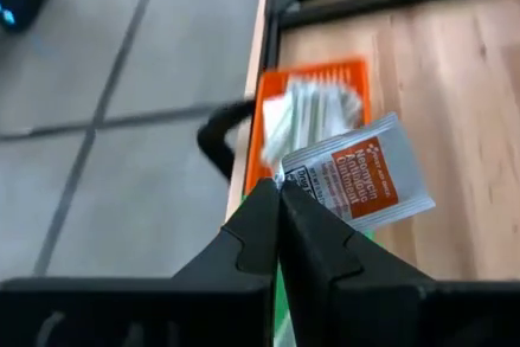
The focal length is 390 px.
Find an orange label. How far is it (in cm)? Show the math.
Position in the image: (368, 188)
Edges: (353, 145), (376, 211)
Apparent size = sqrt((376 - 353)^2 + (211 - 145)^2) = 70 px
Real size: about 2.0 cm
Distance = focal length * real size / apparent size = 390 * 2.0 / 70 = 11.1 cm
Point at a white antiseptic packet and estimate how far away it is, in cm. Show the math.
Position in the image: (355, 169)
Edges: (333, 137), (370, 229)
Apparent size = sqrt((370 - 333)^2 + (229 - 137)^2) = 99 px
Real size: about 2.8 cm
Distance = focal length * real size / apparent size = 390 * 2.8 / 99 = 11.0 cm
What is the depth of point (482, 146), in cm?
34.4
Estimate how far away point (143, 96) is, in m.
1.94
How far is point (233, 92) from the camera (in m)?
1.70
